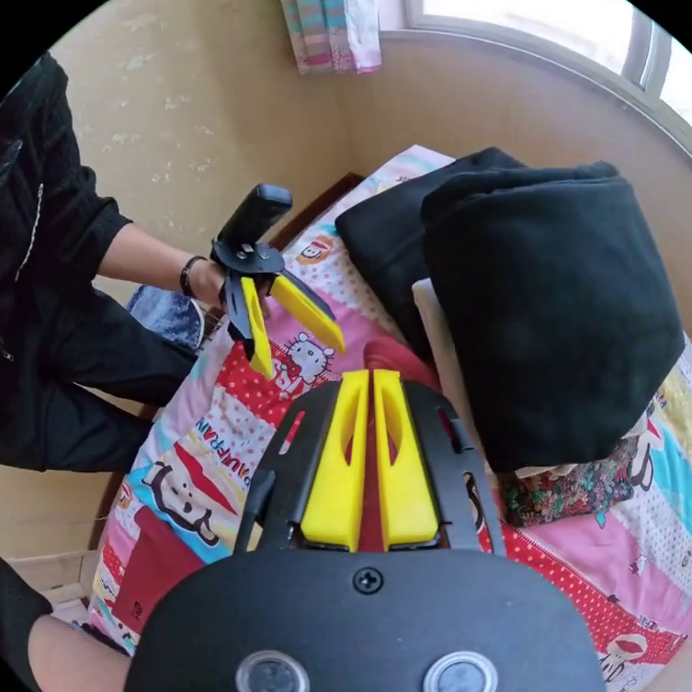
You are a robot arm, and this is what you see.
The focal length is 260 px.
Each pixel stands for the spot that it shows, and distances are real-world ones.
Q: The spot at pixel <323, 496> to the spot at pixel <235, 362>, how far? Answer in a sentence.
A: That's roughly 37.4 centimetres.
Q: What's the camera's distance to the spot at pixel <203, 230>? Tell me briefly.
A: Looks like 92.5 centimetres.
Q: Please give distance of the spot at pixel <315, 178> from the spot at pixel <391, 569>. Tell me briefly.
A: Just about 154.1 centimetres.
Q: Distance of the spot at pixel <222, 430> from camera < 20 centimetres? (Y/N)
A: N
